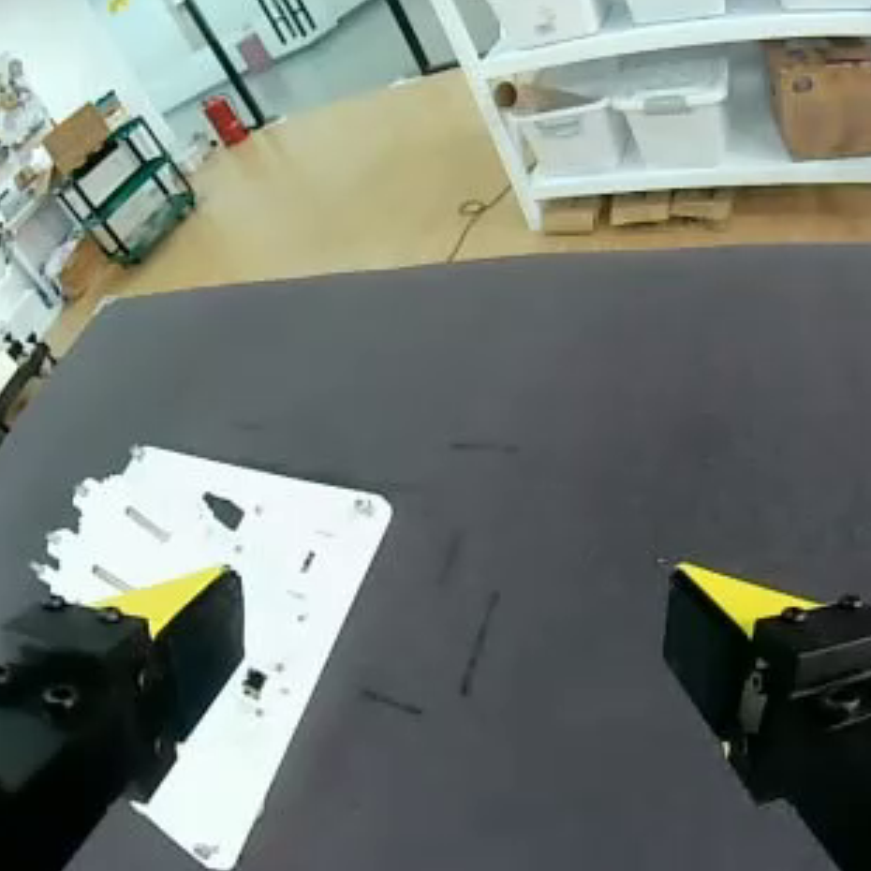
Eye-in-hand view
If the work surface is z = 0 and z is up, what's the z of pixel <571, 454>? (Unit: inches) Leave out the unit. 0.0
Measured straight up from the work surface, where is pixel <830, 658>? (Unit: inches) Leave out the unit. 7.7
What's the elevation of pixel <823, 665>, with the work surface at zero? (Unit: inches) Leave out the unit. 7.7
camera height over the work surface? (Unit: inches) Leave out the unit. 11.1
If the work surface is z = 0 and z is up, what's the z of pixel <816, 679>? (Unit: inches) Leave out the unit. 7.6
